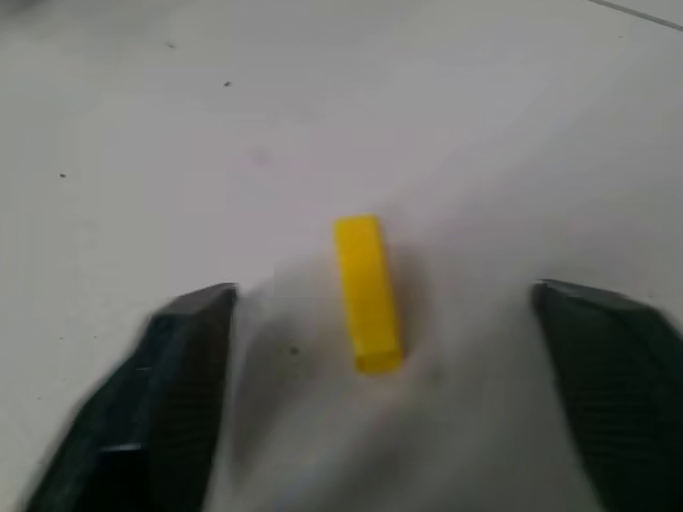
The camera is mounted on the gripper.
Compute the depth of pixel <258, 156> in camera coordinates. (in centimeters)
14.2 centimeters.
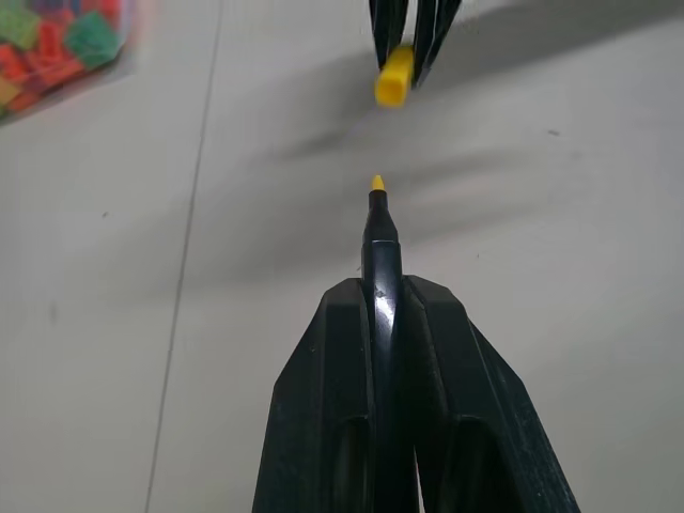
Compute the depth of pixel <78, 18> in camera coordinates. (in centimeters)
41.1 centimeters.
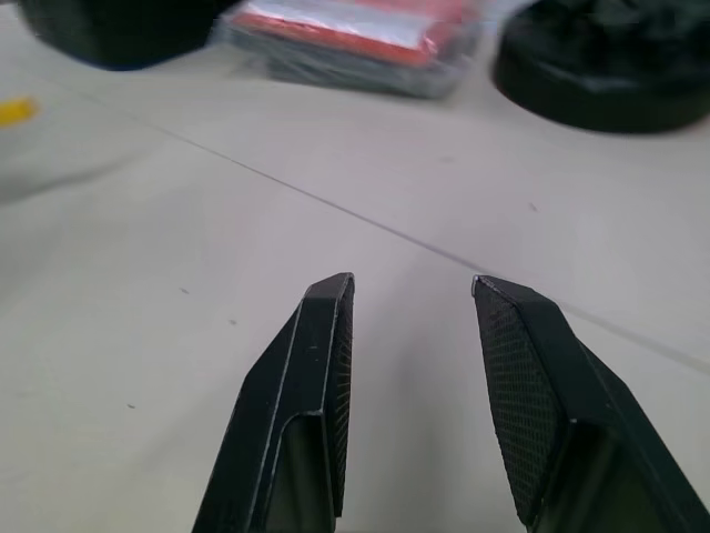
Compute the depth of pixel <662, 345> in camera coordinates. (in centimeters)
18.4 centimeters.
